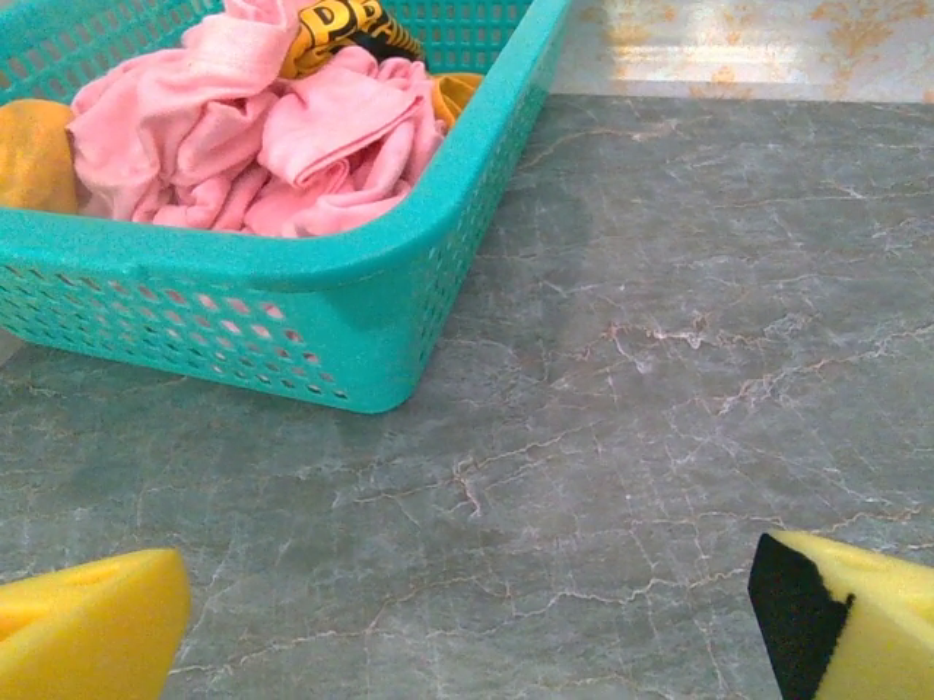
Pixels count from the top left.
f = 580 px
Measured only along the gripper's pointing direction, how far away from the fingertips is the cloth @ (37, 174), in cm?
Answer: ~14.8 centimetres
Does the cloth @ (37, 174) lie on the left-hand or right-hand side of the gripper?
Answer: left
